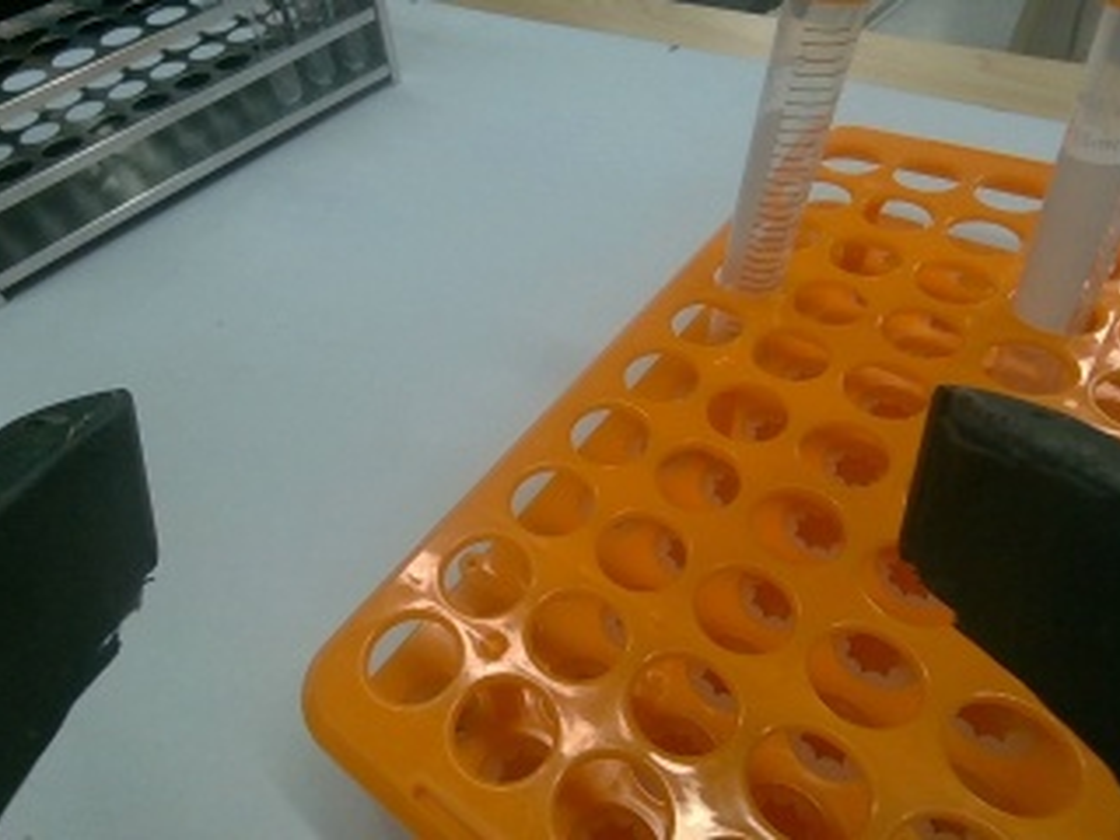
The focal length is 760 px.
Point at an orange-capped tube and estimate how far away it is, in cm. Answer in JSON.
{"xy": [813, 61], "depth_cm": 15.7}
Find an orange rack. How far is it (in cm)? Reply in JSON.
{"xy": [656, 656], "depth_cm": 13.9}
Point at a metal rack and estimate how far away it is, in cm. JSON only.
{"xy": [33, 131], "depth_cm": 33.4}
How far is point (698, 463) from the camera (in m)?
0.169
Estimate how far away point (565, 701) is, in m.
0.135
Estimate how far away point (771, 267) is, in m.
0.194
